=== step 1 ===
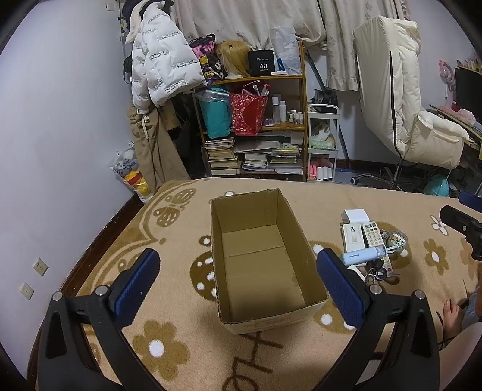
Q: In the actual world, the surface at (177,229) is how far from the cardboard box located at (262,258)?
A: ~24.5 cm
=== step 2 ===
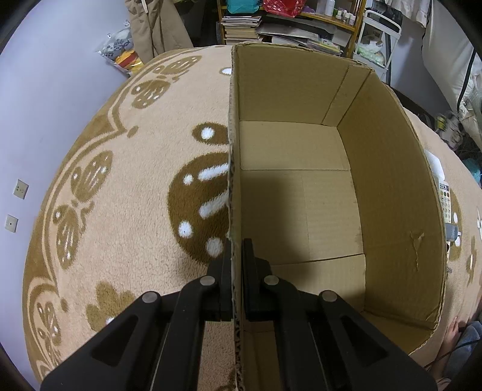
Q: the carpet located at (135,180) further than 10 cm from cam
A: yes
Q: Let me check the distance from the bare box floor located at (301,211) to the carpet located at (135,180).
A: ~19.8 cm
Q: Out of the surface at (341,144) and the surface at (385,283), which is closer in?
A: the surface at (385,283)
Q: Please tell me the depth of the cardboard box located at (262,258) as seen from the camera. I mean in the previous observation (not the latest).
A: ~37.6 cm
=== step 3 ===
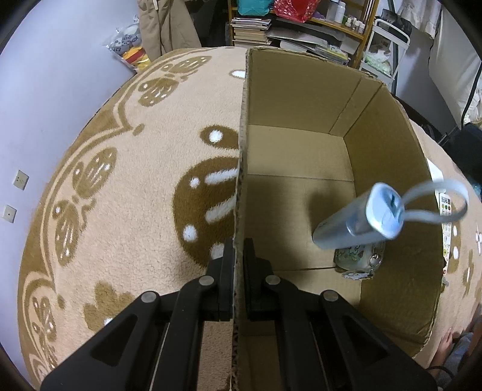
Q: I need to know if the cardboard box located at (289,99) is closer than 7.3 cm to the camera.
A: no
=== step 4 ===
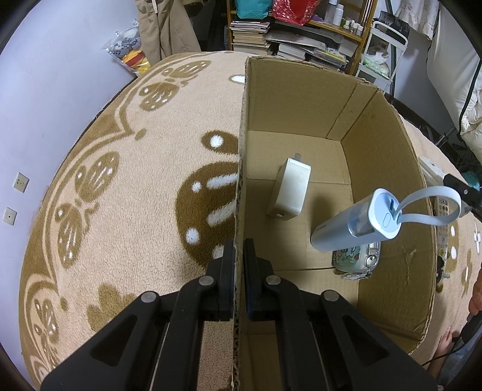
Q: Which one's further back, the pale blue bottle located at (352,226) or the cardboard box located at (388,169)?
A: the cardboard box
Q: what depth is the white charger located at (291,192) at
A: ~15.4 cm
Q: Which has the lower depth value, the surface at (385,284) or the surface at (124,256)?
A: the surface at (385,284)
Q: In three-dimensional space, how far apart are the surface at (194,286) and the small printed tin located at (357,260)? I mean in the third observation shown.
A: ~13.5 cm
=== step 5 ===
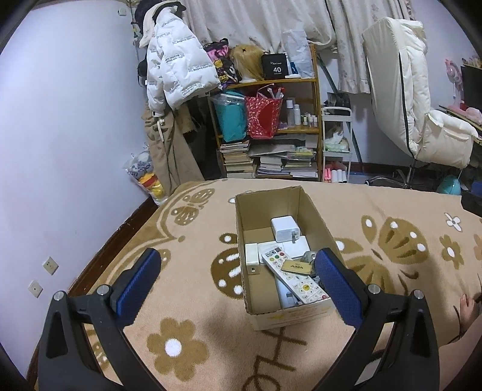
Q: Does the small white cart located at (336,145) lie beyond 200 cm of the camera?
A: no
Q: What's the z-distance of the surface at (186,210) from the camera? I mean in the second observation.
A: ~18.8 cm
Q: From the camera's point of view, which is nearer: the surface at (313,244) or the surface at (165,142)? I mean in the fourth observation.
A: the surface at (313,244)
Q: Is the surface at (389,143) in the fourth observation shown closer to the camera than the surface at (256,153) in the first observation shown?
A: yes
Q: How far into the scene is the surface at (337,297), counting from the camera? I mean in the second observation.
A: ~6.3 cm
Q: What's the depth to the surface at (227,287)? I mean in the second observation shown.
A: ~7.5 cm
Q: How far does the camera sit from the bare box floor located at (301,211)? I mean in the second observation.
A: ~18.3 cm
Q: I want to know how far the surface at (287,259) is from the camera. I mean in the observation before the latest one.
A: ~17.4 cm
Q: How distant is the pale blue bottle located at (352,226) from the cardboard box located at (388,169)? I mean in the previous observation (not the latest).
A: ~9.0 cm
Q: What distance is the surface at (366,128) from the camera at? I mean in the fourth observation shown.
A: ~16.5 cm
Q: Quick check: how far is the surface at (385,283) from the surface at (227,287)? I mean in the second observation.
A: ~15.8 cm
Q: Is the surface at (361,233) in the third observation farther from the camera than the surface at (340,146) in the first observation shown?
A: no
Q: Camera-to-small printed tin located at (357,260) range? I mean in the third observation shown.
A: ~13.0 cm
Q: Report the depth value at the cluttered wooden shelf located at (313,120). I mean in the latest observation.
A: ~104.4 cm
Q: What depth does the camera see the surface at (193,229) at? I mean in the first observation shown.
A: ~47.3 cm
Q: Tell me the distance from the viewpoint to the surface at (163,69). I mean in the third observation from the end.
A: ~32.0 cm
